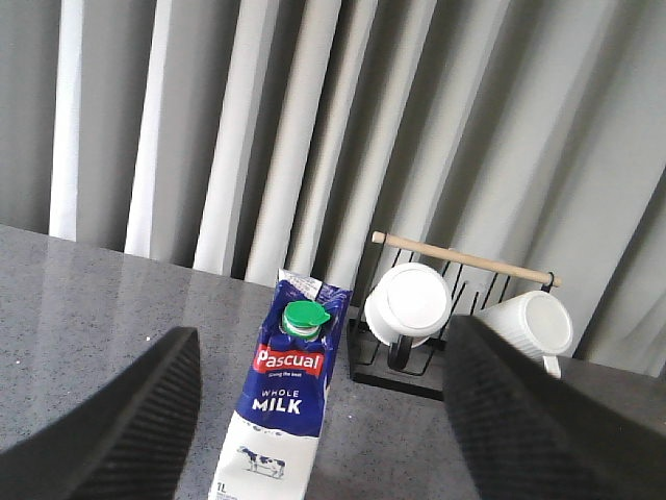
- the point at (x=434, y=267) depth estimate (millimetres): 723
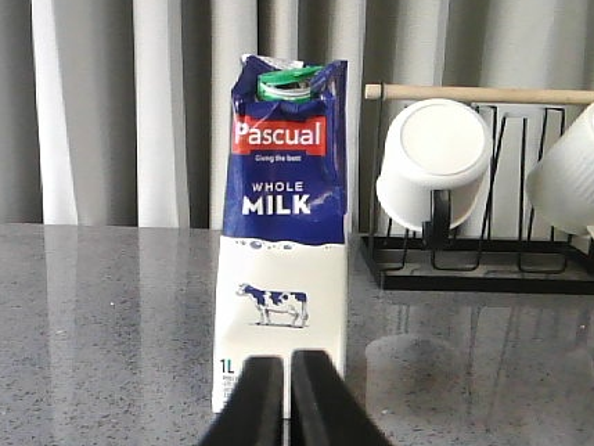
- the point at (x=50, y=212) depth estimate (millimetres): 793
